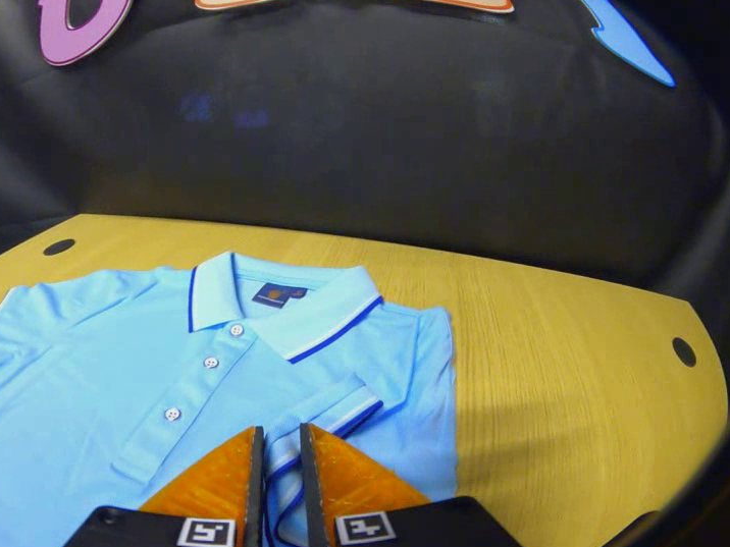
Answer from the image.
Query: Give the depth of the surface at 337,67 relative to the camera. In inches, please.
Result: The surface at 337,67 sits about 11.3 inches away.
Query: Compute the norm of the vector from the surface at 281,144 to the surface at 337,67. In inches, please.
Result: That's roughly 4.9 inches.
Query: Report the depth value at the surface at 330,305. In inches, please.
Result: It's 10.7 inches away.
Query: Am I right that the surface at 104,342 is closer to the camera than the surface at 281,144, or not? True or false?
Result: true
Query: Compute the norm of the vector from the surface at 83,320 to the surface at 104,342. In inches, please.
Result: Approximately 1.9 inches.
